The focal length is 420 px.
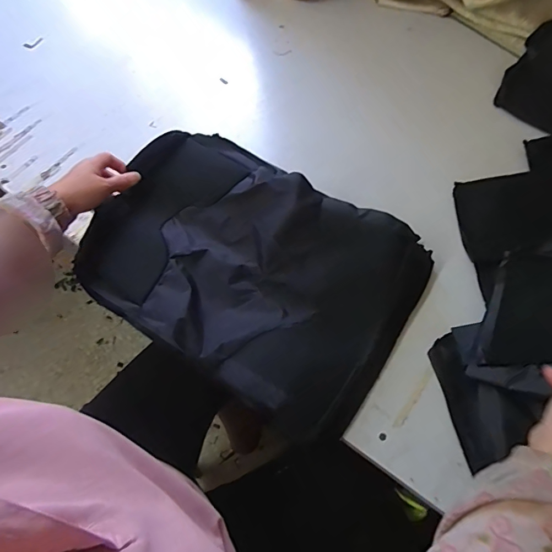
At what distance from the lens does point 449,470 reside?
49.2cm

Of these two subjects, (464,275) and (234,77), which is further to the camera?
(234,77)

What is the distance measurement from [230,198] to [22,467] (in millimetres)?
403

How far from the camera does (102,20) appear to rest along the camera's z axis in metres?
0.889

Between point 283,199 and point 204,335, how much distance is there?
0.667 ft

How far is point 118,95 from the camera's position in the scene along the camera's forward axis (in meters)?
0.784

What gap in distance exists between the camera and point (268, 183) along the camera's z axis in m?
0.572

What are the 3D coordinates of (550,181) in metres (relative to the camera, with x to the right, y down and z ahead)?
(0.409, -0.141, 0.633)

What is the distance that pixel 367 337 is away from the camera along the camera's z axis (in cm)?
51.8

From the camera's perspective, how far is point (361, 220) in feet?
1.826

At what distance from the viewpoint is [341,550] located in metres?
0.516

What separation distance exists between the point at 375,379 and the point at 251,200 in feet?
0.946

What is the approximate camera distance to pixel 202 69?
2.644 ft

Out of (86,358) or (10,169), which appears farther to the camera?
(86,358)

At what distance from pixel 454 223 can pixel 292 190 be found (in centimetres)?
26.3

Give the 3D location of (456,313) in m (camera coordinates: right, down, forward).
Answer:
(0.243, 0.051, 0.569)

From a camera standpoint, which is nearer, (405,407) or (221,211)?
(405,407)

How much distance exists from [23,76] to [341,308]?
0.764 meters

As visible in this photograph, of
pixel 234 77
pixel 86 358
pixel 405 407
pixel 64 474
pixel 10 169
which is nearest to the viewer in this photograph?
pixel 64 474

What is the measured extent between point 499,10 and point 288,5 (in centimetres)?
41.7

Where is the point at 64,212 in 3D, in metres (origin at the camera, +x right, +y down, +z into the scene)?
(-0.260, -0.078, 0.522)

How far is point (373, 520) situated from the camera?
0.524 meters

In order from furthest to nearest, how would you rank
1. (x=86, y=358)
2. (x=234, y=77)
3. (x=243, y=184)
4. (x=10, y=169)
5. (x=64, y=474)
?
(x=86, y=358), (x=234, y=77), (x=10, y=169), (x=243, y=184), (x=64, y=474)
